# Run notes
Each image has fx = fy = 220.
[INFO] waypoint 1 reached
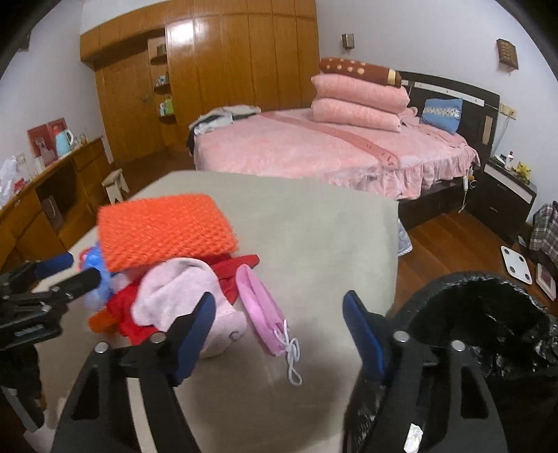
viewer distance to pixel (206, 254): 20.1 centimetres
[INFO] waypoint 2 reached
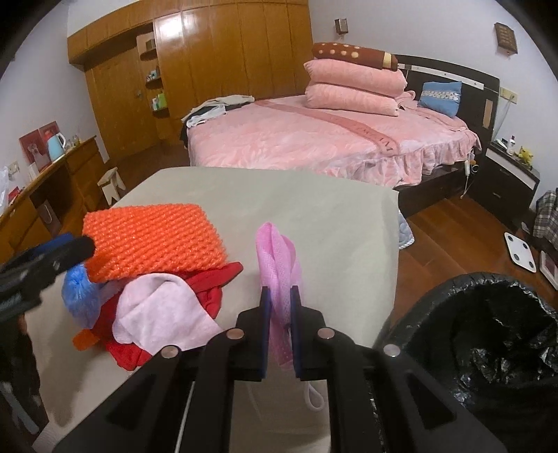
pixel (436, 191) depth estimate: 97.1 centimetres
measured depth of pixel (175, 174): 47.5 centimetres
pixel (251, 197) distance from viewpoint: 34.8 centimetres
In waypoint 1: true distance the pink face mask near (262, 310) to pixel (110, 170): 257.1 centimetres
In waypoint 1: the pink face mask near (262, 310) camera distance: 17.7 centimetres
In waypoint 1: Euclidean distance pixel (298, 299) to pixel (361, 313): 13.2 centimetres
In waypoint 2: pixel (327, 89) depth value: 104.3 centimetres
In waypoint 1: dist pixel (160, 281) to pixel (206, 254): 5.3 centimetres
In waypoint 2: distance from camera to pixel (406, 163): 76.5 centimetres
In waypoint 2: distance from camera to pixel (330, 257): 23.9 centimetres
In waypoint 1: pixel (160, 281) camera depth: 17.7 centimetres
